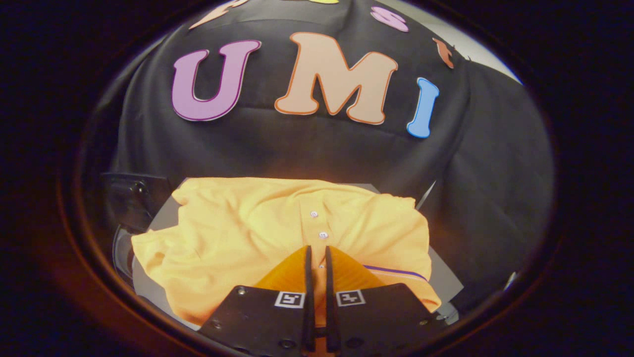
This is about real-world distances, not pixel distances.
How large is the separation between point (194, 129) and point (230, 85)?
0.182 meters

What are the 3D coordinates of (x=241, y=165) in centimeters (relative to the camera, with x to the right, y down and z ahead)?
(-24.1, -6.6, 44.7)

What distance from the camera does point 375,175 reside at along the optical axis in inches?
23.01

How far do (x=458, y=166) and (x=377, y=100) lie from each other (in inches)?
27.59

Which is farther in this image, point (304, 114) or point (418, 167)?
point (418, 167)

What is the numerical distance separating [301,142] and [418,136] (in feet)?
1.460

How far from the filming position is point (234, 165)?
0.440 metres

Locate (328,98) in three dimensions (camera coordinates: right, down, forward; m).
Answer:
(0.019, -0.257, 0.368)

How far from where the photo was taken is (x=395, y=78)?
35.8 centimetres

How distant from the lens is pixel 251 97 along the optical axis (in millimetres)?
332

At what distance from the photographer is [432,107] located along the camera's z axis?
45.8 cm

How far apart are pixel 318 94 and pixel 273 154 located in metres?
0.228

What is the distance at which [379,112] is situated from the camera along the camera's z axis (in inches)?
16.65

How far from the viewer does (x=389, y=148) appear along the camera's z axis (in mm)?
523

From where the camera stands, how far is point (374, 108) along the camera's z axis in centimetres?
41.2

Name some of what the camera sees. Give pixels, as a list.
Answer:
- square black-and-white marker [290,299]
- shirt [237,233]

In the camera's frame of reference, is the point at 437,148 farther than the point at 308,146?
Yes
